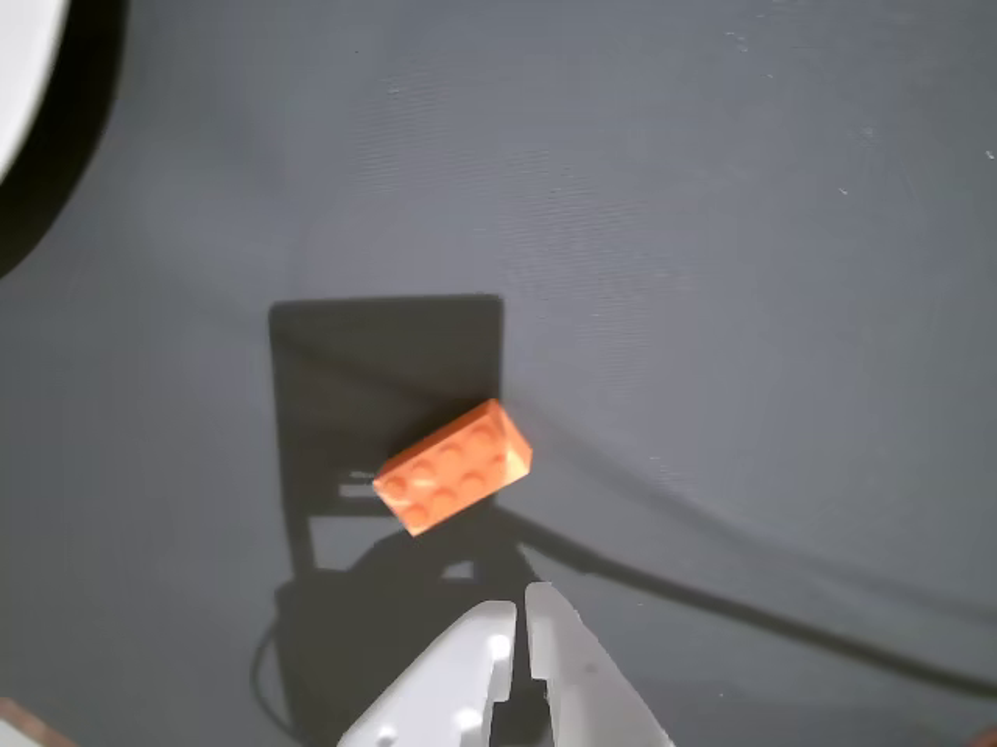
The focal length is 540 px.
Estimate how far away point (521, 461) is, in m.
0.106
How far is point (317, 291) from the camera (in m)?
0.115
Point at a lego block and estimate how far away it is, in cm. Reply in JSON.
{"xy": [454, 464], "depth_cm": 10.8}
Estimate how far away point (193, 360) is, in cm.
12.5
